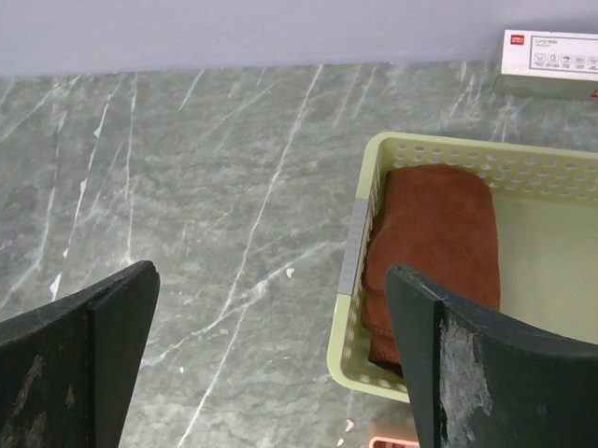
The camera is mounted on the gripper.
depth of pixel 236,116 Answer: Its depth is about 474mm.
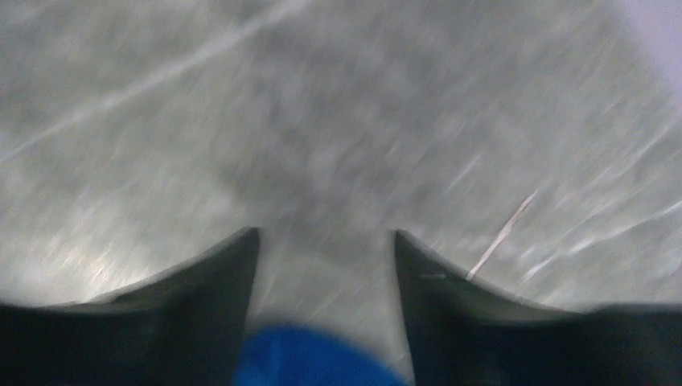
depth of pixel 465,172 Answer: Its depth is about 205mm.
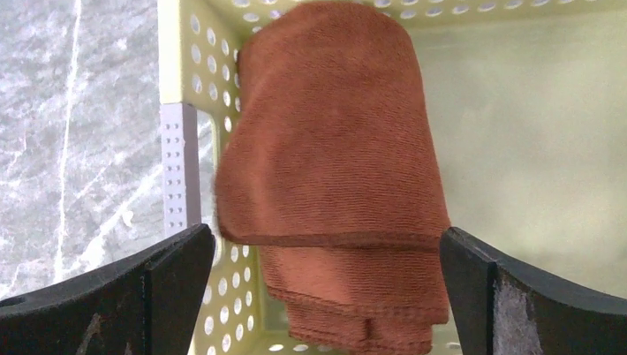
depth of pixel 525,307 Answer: Its depth is about 76mm.
